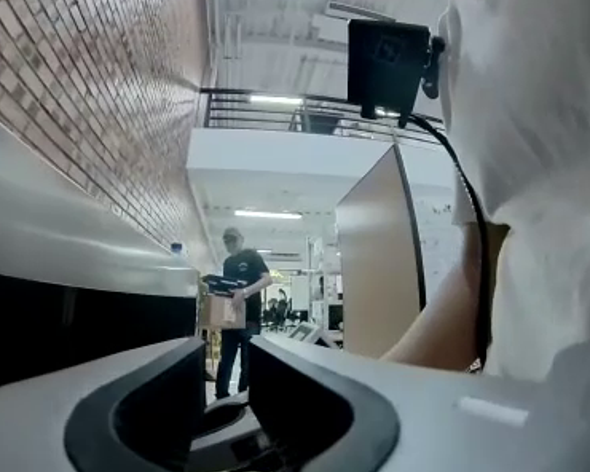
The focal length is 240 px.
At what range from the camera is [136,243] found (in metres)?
0.269

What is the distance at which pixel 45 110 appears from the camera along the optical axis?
432 mm

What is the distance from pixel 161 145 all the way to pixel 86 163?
113.3cm

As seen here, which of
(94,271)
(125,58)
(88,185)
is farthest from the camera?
(125,58)

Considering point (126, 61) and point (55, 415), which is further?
point (126, 61)

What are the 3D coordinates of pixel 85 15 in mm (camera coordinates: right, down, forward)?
(-755, -892, 481)

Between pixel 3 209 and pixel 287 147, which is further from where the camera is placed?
pixel 287 147

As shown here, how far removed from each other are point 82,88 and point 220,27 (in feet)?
13.935

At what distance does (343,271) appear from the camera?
200.4 centimetres

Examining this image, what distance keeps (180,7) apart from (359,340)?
11.356 ft

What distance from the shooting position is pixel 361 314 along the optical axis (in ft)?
5.420

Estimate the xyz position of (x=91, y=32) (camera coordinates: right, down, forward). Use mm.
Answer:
(-782, -866, 560)

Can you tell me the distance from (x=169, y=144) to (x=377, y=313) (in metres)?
2.207

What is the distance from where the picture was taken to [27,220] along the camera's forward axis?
0.093 m

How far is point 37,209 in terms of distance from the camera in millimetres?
100

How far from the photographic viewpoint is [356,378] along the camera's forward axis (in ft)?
0.241

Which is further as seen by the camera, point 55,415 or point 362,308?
point 362,308

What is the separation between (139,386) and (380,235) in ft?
5.189

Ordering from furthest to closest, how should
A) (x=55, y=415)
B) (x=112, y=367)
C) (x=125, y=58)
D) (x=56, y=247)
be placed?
(x=125, y=58) → (x=56, y=247) → (x=112, y=367) → (x=55, y=415)

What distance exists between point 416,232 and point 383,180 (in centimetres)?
43.0

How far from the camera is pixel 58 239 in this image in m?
0.126

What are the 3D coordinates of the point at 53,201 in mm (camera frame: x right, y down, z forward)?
(-170, -23, 115)

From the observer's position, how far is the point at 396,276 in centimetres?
133.6
